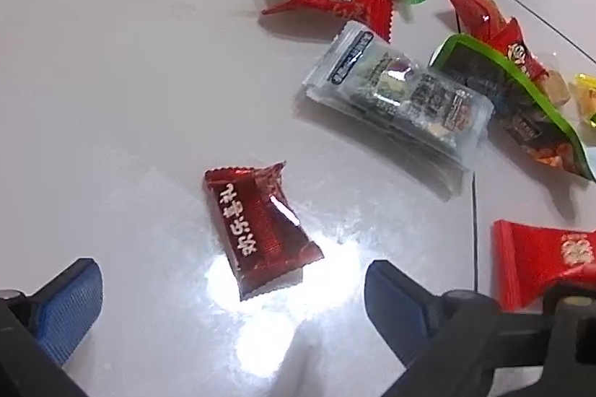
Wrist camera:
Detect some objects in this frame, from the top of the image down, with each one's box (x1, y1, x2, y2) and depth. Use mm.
- dark red snack packet: [486, 18, 548, 82]; 256 mm
- clear plastic snack packet: [304, 21, 493, 169]; 237 mm
- dark red snack packet: [204, 163, 323, 299]; 202 mm

